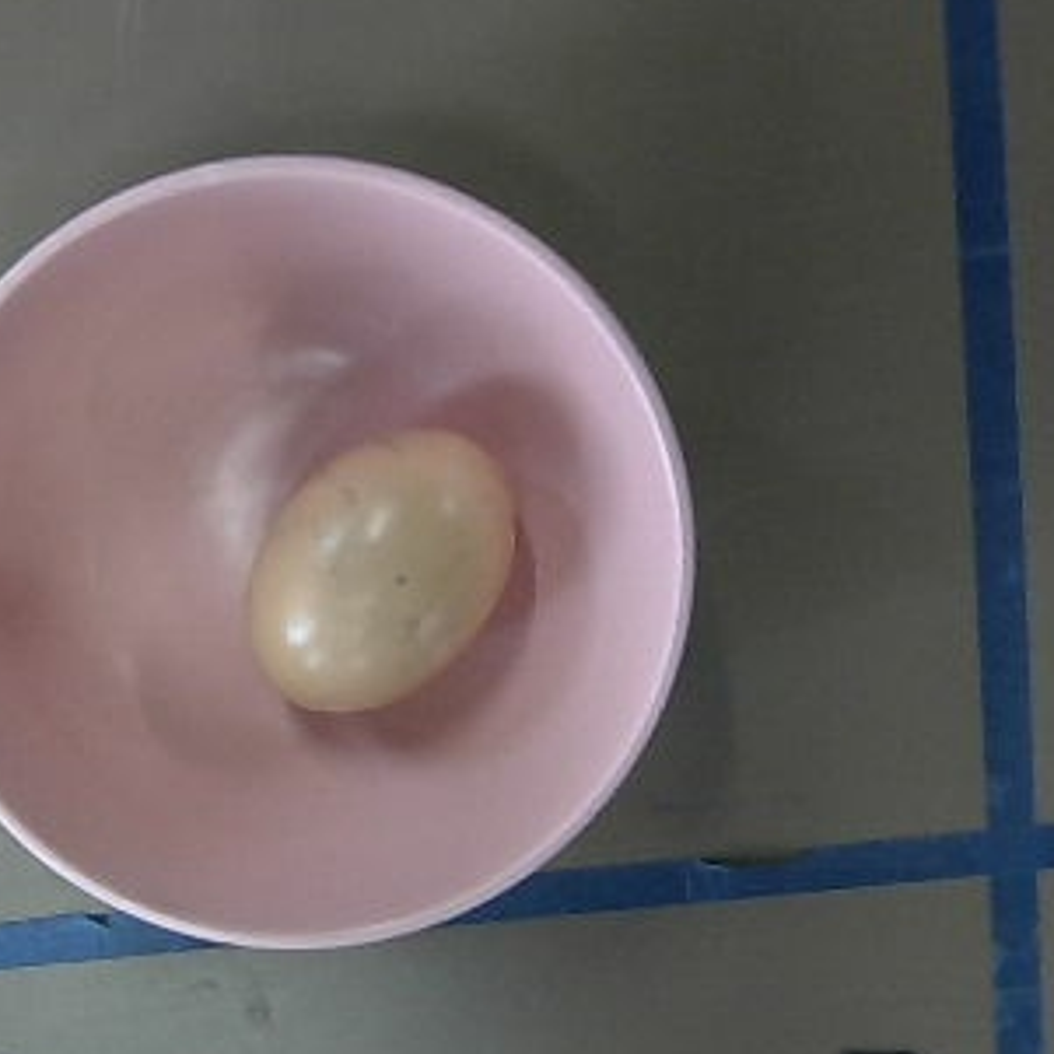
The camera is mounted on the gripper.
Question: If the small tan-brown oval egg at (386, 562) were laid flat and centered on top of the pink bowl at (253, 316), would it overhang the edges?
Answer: No

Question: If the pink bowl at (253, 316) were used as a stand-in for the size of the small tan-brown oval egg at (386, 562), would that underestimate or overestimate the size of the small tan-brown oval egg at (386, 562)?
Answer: Overestimate

